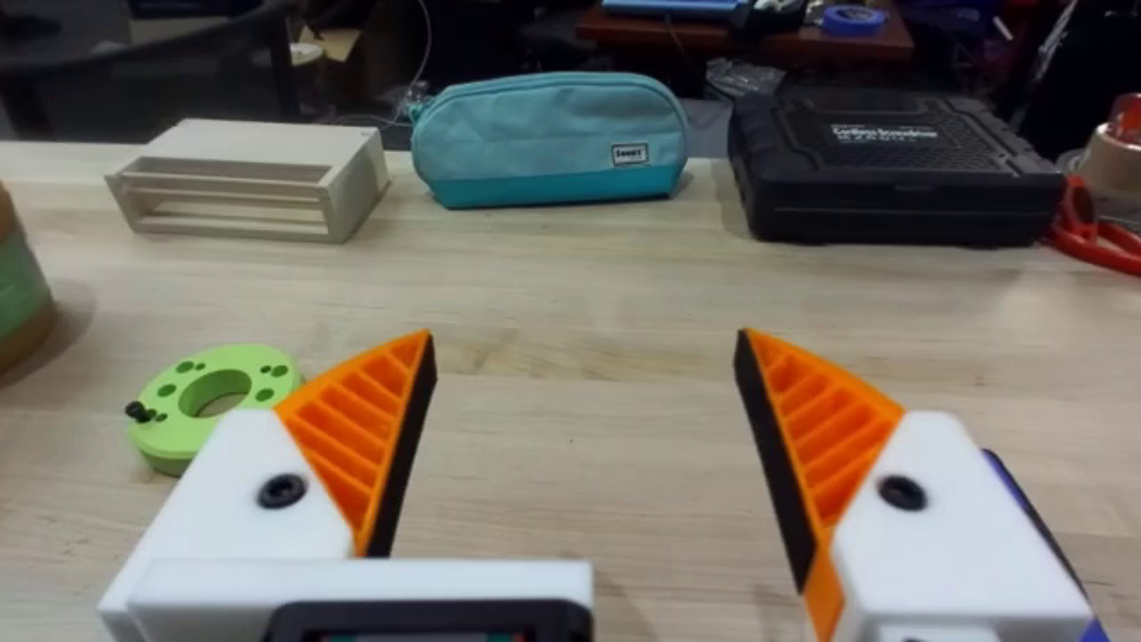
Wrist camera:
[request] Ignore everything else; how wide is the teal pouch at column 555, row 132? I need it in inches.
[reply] 4.2 in.
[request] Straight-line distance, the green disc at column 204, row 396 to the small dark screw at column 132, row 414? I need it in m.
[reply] 0.041 m.
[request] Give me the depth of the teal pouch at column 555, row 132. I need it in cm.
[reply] 54.4 cm.
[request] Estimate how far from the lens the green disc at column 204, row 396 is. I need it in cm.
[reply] 38.1 cm.
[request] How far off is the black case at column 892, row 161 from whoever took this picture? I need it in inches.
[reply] 19.5 in.
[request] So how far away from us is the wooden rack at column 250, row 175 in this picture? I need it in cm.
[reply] 53.2 cm.
